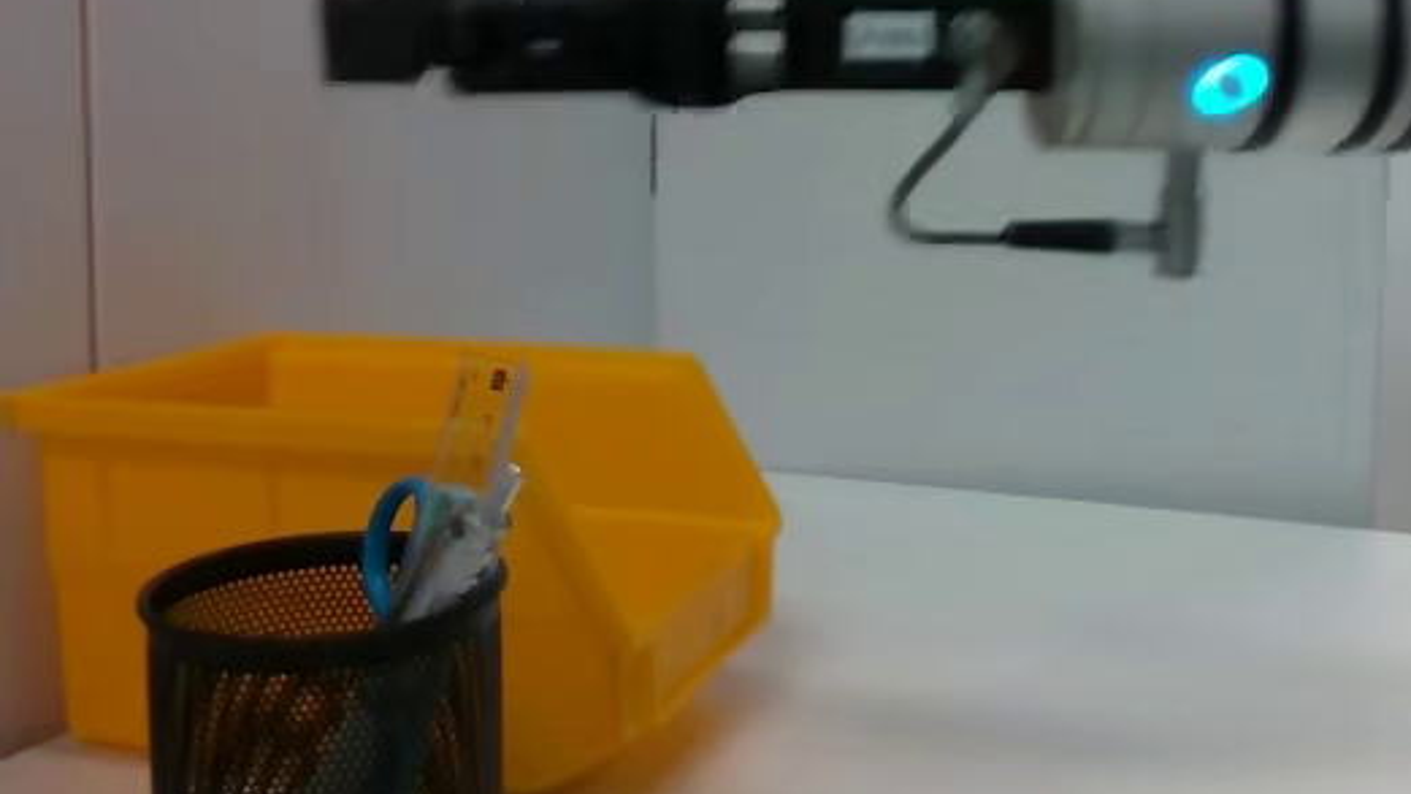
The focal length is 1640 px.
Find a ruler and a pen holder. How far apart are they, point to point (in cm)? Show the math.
Ruler: pixel (483, 426), depth ≈ 38.6 cm
Pen holder: pixel (329, 716), depth ≈ 35.3 cm
Difference in the image plane ≈ 6.3 cm
Depth difference = 38.6 − 35.3 = 3.3 cm
Total distance = √(difference in the image plane² + depth difference²) = √(6.3² + 3.3²) = 7.1 cm
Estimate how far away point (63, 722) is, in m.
0.56
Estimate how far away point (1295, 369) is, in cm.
85.6
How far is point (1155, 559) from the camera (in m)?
0.78
